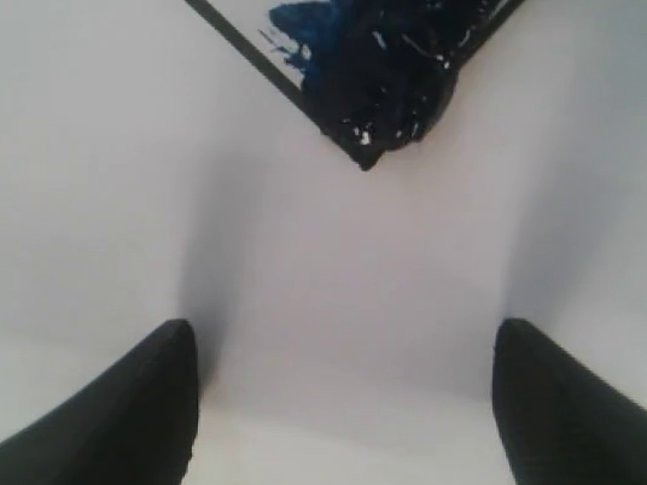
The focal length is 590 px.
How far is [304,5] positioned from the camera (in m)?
0.120

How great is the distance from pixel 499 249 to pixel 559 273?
1.4 cm

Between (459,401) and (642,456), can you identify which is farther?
(459,401)

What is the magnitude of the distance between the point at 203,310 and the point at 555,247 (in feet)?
0.254

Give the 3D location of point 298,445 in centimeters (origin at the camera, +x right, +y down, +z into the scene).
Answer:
(-0.5, 4.5, 13.7)

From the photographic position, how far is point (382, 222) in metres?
0.127

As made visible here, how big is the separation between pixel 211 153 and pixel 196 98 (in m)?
0.012

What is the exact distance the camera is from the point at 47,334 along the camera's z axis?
0.450 ft

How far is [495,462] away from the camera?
135 millimetres

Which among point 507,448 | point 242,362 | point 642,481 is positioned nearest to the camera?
point 642,481

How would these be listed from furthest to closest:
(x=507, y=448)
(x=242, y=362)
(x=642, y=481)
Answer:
(x=242, y=362), (x=507, y=448), (x=642, y=481)

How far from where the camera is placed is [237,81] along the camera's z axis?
12.4 centimetres

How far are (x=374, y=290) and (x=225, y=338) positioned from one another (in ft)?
0.115

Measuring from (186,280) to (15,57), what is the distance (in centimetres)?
6.0

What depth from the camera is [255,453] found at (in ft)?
0.454

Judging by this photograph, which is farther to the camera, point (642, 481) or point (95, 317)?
point (95, 317)

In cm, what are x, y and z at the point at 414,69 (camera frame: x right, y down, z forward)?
(1.7, -3.3, 11.1)

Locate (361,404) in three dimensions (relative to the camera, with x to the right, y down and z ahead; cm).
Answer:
(0.8, 3.6, 13.4)

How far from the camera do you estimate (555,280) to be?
0.127 m

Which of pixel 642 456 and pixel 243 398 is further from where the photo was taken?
pixel 243 398

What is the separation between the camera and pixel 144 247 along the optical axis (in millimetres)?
132

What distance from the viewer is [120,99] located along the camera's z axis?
12.7 cm
